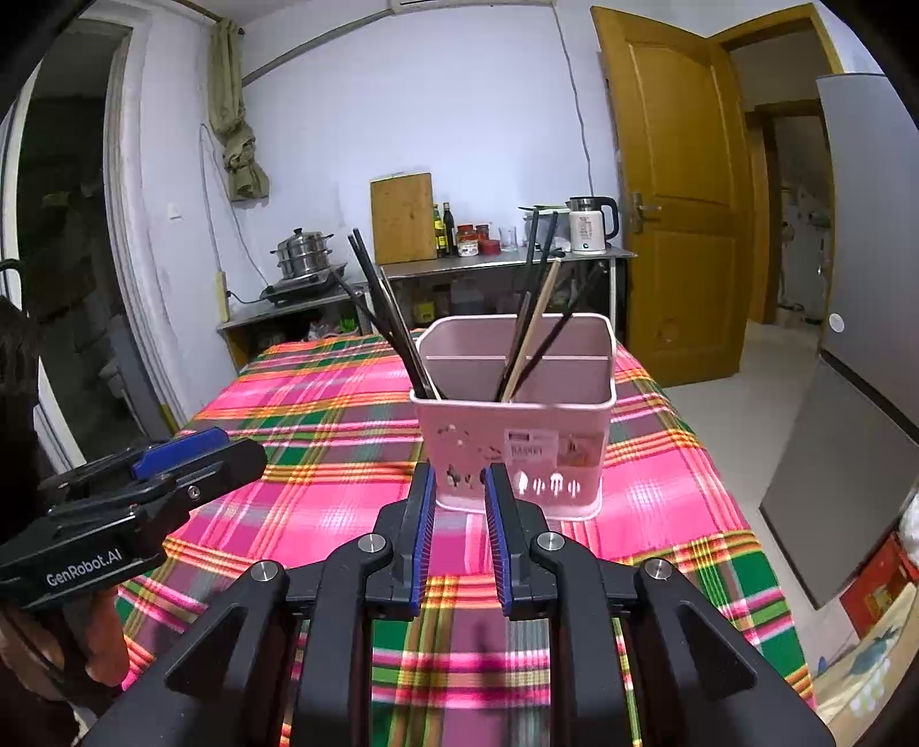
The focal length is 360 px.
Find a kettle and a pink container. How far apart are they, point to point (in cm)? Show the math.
Kettle: at (589, 221), depth ≈ 118.6 cm
Pink container: at (550, 436), depth ≈ 23.3 cm
Difference across the image ≈ 80.0 cm
Depth difference = 118.6 - 23.3 = 95.3 cm
Distance = √(difference across the image² + depth difference²) = √(80.0² + 95.3²) = 124.4 cm
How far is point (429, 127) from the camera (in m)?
1.386
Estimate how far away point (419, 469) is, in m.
0.116
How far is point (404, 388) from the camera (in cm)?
49.1
